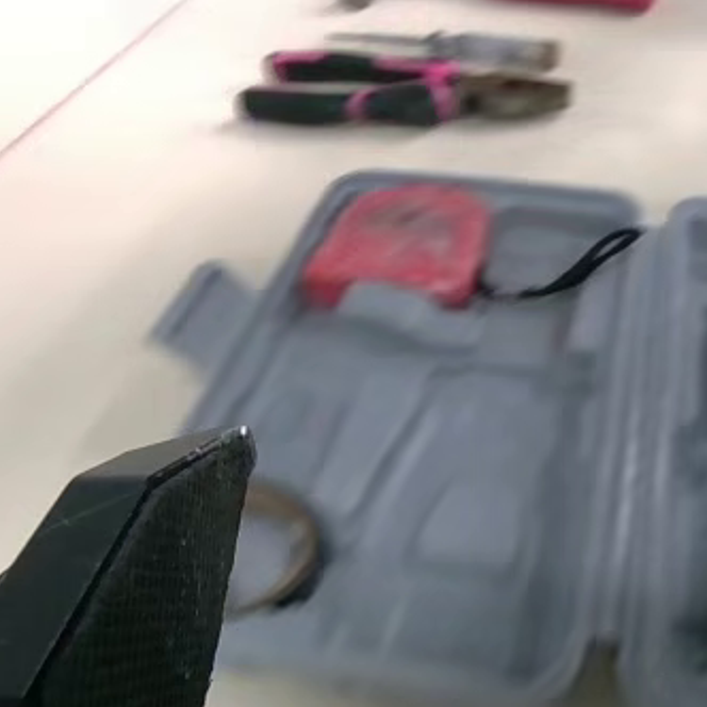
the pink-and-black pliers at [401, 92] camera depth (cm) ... 39
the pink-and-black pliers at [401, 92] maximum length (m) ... 0.15
